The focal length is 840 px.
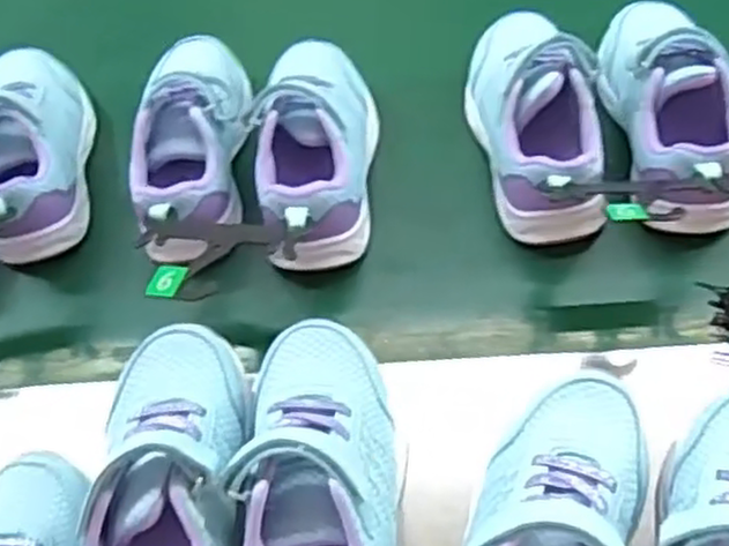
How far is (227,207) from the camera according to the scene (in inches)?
21.33

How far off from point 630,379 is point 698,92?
176mm

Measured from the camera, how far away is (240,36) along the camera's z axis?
140.3 centimetres

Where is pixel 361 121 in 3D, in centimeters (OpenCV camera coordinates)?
(-0.2, -10.1, 56.2)

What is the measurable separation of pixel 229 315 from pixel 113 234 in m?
0.101

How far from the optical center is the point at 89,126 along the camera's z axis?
0.610m

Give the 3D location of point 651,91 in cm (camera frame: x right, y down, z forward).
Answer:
(17.1, -10.8, 50.4)

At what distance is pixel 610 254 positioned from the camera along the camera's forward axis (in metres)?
0.546

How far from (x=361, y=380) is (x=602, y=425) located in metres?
0.118

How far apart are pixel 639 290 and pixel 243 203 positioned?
0.271 meters

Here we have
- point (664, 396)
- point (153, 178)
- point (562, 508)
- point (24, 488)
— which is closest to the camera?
point (562, 508)

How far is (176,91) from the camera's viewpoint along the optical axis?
0.548 metres

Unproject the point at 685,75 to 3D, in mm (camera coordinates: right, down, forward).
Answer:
(189, -117, 499)

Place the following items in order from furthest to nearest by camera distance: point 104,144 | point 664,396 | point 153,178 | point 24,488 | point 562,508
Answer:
point 104,144 → point 153,178 → point 664,396 → point 24,488 → point 562,508

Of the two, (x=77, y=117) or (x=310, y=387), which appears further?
(x=77, y=117)

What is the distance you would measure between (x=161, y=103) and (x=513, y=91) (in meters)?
0.224

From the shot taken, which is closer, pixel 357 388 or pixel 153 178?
pixel 357 388

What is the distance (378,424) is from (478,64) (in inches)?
11.02

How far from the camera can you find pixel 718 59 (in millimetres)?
497

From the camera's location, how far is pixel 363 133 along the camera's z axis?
559 millimetres

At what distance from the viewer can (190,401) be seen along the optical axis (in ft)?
1.347

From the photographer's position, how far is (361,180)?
0.525 metres

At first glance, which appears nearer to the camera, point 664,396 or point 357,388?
point 357,388
